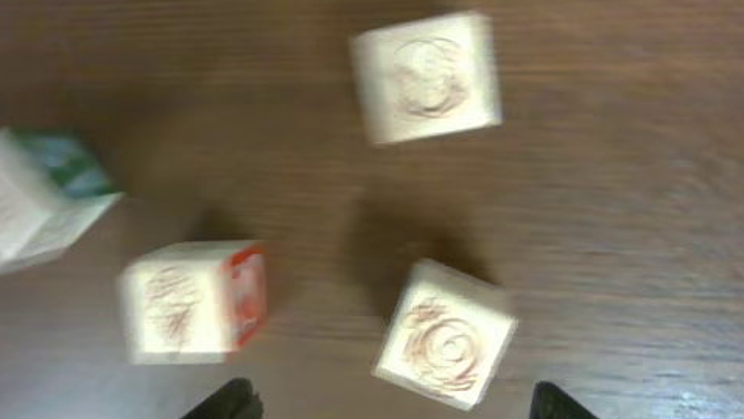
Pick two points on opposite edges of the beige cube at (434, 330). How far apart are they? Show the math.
Actual span ≈ 3.2 cm
Edges: (396, 315), (500, 356)
Span in the image = √((500 − 396)² + (356 − 315)²) = 112 px
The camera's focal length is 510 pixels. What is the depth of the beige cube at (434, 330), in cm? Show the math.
Depth = focal length × actual span ÷ span in the image = 510 × 3.2 ÷ 112 = 14.6 cm
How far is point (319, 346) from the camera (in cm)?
18.1
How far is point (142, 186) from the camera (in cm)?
18.0
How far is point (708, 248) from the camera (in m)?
0.162
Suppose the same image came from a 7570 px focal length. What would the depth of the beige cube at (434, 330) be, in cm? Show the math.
Depth = focal length × actual span ÷ span in the image = 7570 × 3.2 ÷ 112 = 216.3 cm
